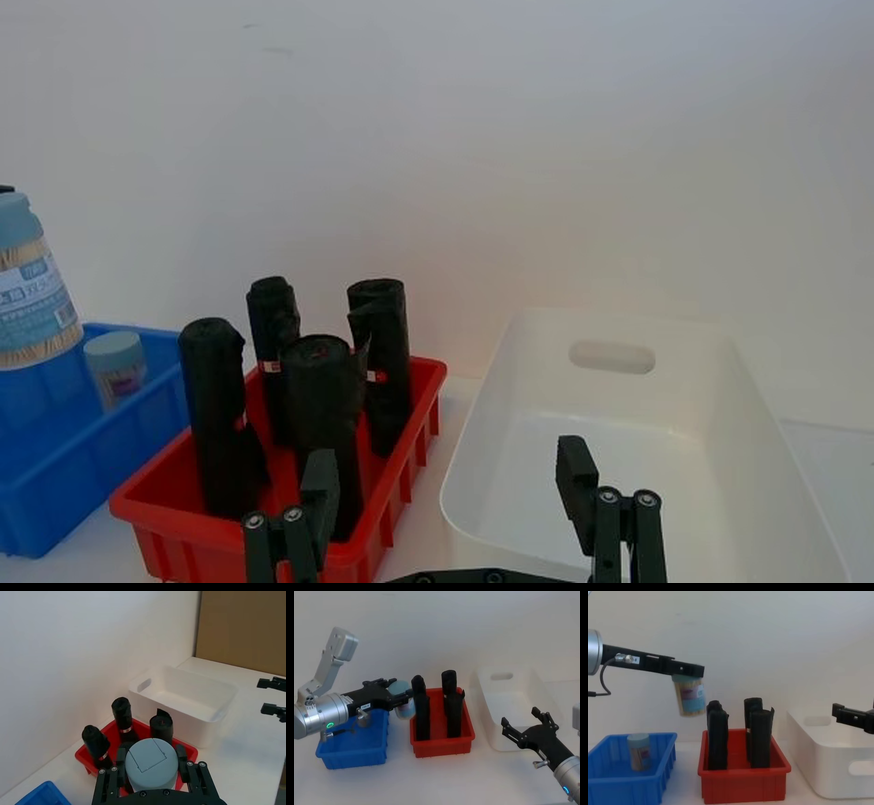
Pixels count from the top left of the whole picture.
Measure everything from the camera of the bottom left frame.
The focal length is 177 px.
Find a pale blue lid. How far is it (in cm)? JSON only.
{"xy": [151, 762], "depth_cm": 16.8}
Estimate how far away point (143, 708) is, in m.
0.55
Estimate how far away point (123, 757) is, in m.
0.17
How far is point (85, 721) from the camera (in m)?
0.55
